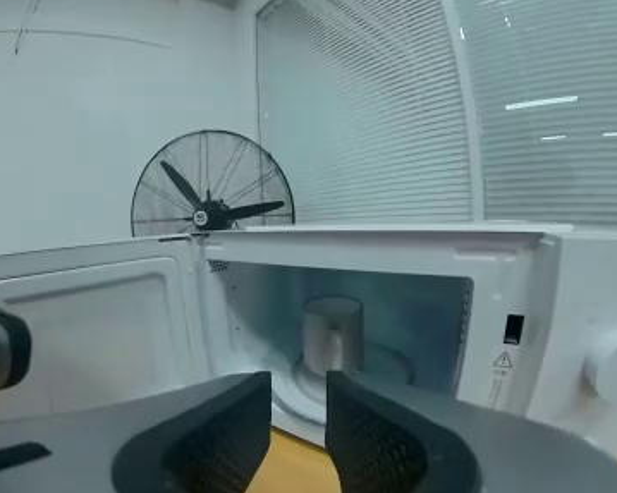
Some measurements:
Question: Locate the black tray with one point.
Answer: I can't see the black tray here.

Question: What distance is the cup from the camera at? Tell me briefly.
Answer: 312 mm or so.

